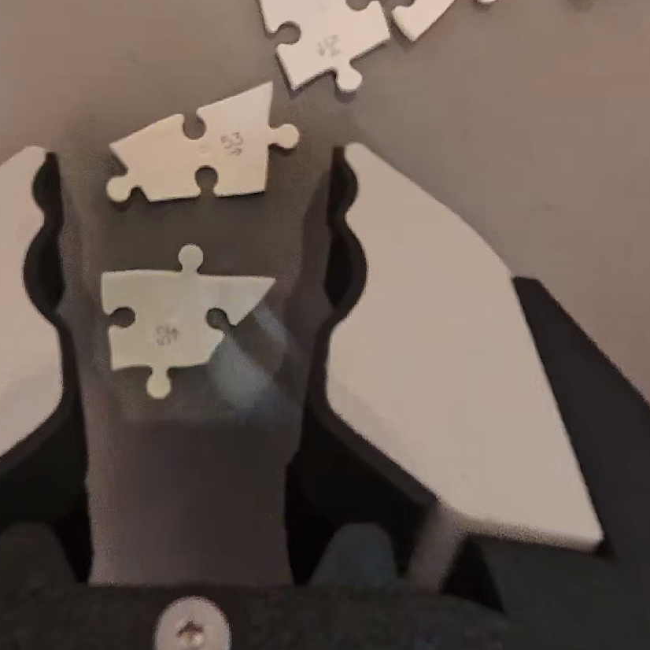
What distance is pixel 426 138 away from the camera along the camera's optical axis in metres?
0.152

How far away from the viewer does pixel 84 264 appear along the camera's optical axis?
0.145 m

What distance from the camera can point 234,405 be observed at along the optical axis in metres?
0.159

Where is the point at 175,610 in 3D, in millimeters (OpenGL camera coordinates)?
(-13, -22, -55)

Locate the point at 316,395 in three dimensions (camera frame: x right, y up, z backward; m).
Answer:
(-0.002, -0.007, -0.078)

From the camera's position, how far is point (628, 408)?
8.3 cm

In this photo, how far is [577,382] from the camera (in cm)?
8.5

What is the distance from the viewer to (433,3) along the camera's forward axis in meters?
0.143

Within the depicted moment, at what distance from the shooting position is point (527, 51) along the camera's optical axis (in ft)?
0.497

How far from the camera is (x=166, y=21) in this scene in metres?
0.135

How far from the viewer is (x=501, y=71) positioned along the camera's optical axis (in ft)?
0.497
